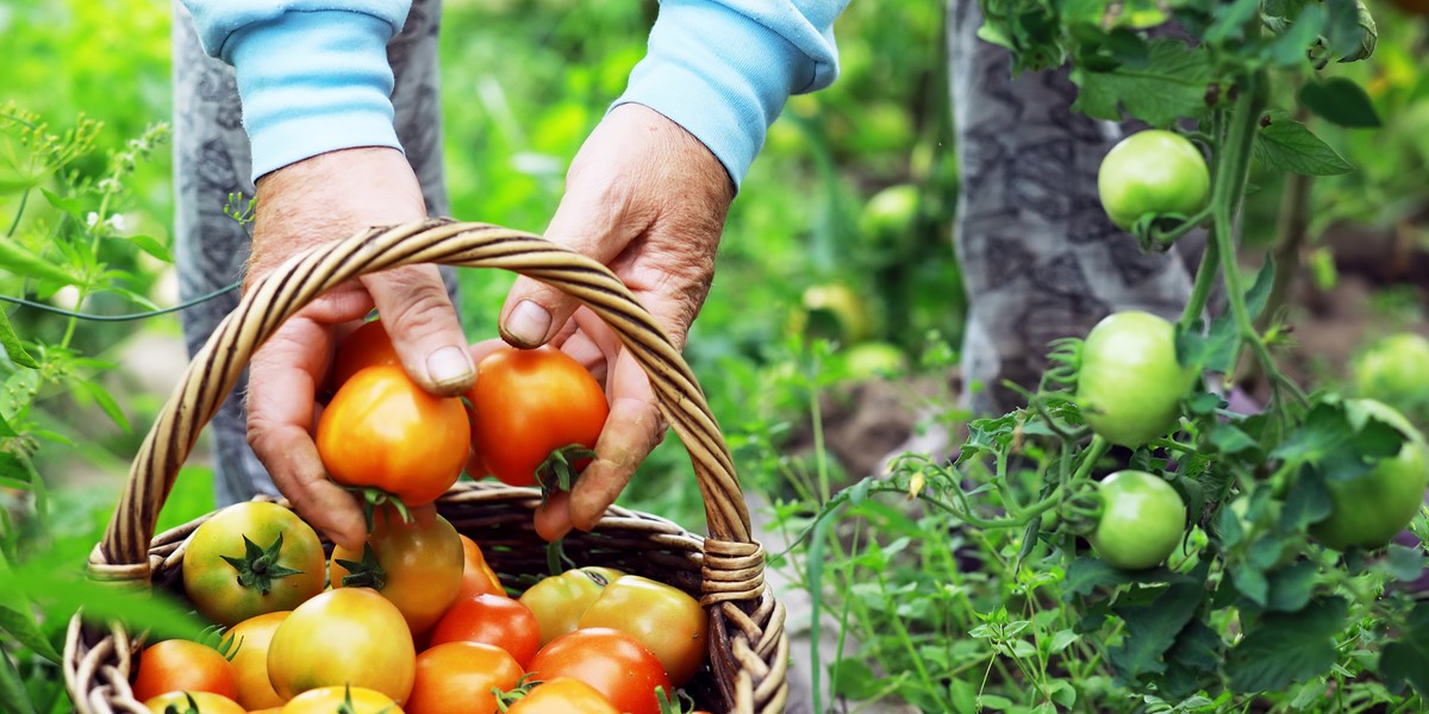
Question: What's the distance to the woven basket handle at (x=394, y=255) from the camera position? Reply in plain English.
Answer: It's roughly 0.869 meters from the lens.

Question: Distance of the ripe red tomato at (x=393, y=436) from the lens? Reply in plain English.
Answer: 0.891 meters or so.

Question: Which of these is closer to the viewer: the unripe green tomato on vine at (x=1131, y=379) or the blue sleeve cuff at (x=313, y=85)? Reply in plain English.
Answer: The unripe green tomato on vine is closer.

